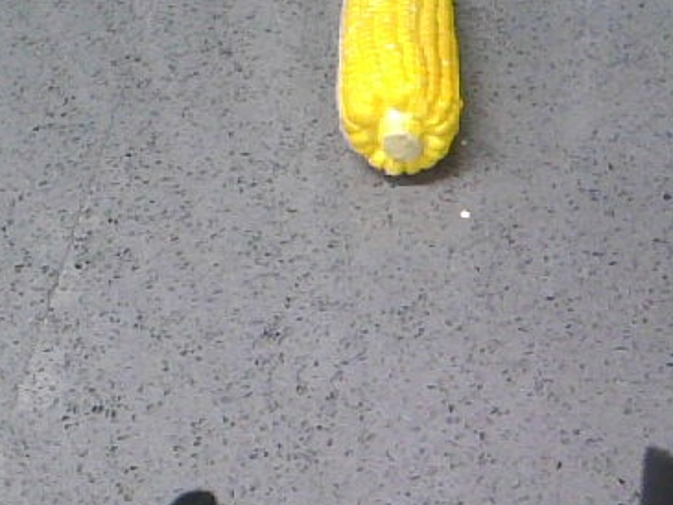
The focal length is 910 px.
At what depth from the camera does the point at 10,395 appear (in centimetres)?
32.6

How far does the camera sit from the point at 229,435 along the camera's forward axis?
12.14 inches

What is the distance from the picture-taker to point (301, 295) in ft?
1.129

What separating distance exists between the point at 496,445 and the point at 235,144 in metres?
0.178

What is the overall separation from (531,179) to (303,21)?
0.148 metres

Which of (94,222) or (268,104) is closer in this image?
(94,222)

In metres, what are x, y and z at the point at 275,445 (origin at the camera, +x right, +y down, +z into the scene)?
(-0.020, 0.065, 0.305)

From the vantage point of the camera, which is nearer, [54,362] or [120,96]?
[54,362]

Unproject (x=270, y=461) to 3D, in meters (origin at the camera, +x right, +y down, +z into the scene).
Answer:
(-0.022, 0.069, 0.301)

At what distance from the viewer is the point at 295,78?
16.70 inches

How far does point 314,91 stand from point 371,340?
0.457 feet

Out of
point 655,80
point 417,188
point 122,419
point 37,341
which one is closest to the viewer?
point 122,419

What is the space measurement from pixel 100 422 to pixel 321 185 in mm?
130

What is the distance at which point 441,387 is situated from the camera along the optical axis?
1.028 ft

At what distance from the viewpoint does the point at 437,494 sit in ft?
0.944

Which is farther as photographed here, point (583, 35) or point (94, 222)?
point (583, 35)

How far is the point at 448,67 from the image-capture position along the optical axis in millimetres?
363

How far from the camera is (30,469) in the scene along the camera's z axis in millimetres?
307

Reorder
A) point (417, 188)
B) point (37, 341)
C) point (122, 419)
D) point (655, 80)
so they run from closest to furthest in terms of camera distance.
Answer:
point (122, 419)
point (37, 341)
point (417, 188)
point (655, 80)

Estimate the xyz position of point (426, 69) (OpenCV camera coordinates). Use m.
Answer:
(0.035, -0.071, 0.353)

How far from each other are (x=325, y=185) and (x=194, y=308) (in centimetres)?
7.7

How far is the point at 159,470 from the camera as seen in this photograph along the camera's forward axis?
30.2 cm

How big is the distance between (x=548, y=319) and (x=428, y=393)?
5.5cm
